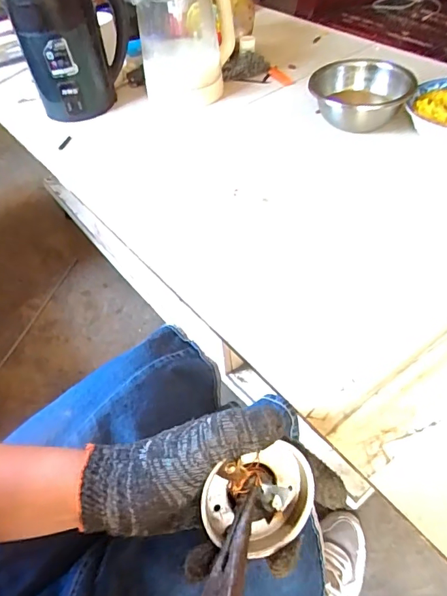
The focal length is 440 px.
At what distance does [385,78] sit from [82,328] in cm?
85.6

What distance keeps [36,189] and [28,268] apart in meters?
0.30

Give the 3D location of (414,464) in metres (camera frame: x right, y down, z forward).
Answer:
(0.175, 0.153, 0.403)

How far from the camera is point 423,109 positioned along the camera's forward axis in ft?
2.25

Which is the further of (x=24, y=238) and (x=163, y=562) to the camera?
(x=24, y=238)

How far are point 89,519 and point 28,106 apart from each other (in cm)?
92.4

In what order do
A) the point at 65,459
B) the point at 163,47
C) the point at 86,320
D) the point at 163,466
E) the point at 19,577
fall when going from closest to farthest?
the point at 163,466 → the point at 65,459 → the point at 19,577 → the point at 163,47 → the point at 86,320

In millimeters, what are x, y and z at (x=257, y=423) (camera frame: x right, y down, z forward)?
(20, 73, 258)

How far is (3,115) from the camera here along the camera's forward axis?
92.6 centimetres

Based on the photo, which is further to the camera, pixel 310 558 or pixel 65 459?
pixel 310 558

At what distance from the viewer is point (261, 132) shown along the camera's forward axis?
87.3 cm

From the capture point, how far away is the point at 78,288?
1.17 metres

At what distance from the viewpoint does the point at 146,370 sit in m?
0.42

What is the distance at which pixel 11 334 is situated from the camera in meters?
1.10

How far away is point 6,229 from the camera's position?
4.418ft

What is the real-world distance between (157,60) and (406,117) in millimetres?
468

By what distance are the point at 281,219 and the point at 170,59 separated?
1.236ft

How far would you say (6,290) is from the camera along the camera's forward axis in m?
1.19

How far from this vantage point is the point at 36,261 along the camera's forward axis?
4.160 ft

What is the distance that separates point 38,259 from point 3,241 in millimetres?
150

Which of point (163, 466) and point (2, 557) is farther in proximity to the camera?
point (2, 557)

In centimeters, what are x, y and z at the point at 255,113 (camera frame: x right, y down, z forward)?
(6.3, -36.7, 87.5)

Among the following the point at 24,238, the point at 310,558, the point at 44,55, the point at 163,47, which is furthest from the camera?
the point at 24,238
